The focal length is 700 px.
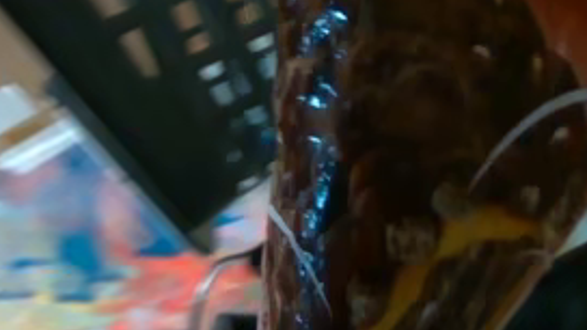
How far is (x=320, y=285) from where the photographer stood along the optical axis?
0.09 m

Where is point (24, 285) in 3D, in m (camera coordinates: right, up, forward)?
(-0.412, -0.188, 1.094)

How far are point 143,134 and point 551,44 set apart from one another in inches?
10.81

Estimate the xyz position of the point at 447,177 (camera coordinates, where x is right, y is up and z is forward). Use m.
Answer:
(0.020, -0.002, 0.091)

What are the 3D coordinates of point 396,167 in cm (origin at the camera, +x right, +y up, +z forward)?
(1.3, 0.0, 9.1)

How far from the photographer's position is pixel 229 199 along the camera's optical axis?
0.40 meters

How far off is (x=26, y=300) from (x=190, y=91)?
886 mm

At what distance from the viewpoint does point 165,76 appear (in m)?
0.34

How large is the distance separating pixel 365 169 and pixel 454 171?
12 mm

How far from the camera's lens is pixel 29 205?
101.1 centimetres

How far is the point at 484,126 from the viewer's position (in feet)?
0.30

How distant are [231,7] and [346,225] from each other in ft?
0.83

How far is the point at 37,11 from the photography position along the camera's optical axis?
29.6cm

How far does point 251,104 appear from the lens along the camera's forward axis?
0.36m

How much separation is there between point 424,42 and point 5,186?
0.98m

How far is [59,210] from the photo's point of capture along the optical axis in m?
1.03

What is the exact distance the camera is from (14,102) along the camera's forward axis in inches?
35.30
